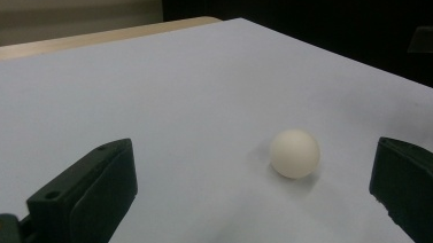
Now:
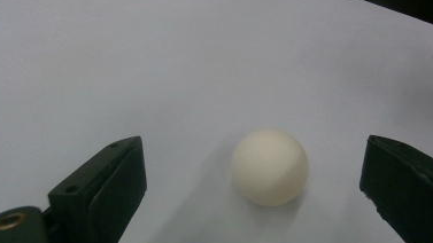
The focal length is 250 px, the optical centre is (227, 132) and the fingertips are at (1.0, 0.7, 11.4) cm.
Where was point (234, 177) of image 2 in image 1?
[272, 156]
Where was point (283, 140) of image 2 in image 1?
[304, 135]
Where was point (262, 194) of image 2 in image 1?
[289, 167]
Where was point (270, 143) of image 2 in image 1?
[296, 136]
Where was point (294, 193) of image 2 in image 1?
[310, 170]
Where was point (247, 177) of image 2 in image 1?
[281, 155]
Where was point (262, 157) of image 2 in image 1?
[291, 143]
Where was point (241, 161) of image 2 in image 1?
[277, 145]
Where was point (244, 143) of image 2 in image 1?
[278, 137]
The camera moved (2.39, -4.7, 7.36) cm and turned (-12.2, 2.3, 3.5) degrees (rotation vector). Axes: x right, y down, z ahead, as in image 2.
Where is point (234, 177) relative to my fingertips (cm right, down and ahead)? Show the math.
Match in image 1: (272, 156)
Lens distortion: small
With the camera's turn undone = (272, 156) rotated by (12.2, -2.3, -3.5) degrees = (262, 100)
Disparity in y = 100 - 177 = -77 px
Pixels from centre = 100 - 132 = -32 px
Depth = (focal length * move down - pixels from centre * move ahead) / disparity = (250 * (-4.7) - (-32) * 7.36) / (-77) = (-1175 - (-235.52)) / (-77) = -939.48 / (-77) = 12.2 cm
Right of the camera = (x - centre x) * depth / focal length = (234 - 227) * 12.2 / 250 = 0.3 cm
Down from the camera = (y - centre y) * depth / focal length = (177 - 132) * 12.2 / 250 = 2.2 cm
From the fingertips = (right, down, depth) - fingertips = (0.3, 2.2, 12.2) - (1.0, 0.7, 11.4) = (-0.7, 1.5, 0.8) cm
Between the fingers? maybe
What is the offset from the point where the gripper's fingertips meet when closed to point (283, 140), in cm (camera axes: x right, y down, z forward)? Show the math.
Match in image 1: (304, 135)
Lens distortion: small
With the camera's turn undone = (304, 135) rotated by (12.2, -2.3, -3.5) degrees = (293, 77)
Disparity in y = 77 - 140 = -63 px
Pixels from centre = 77 - 132 = -55 px
Depth = (focal length * move down - pixels from centre * move ahead) / disparity = (250 * (-4.7) - (-55) * 7.36) / (-63) = (-1175 - (-404.8)) / (-63) = -770.2 / (-63) = 12.2 cm
Right of the camera = (x - centre x) * depth / focal length = (283 - 227) * 12.2 / 250 = 2.7 cm
Down from the camera = (y - centre y) * depth / focal length = (140 - 132) * 12.2 / 250 = 0.4 cm
From the fingertips = (right, down, depth) - fingertips = (2.7, 0.4, 12.2) - (1.0, 0.7, 11.4) = (1.7, -0.3, 0.8) cm
Between the fingers? maybe
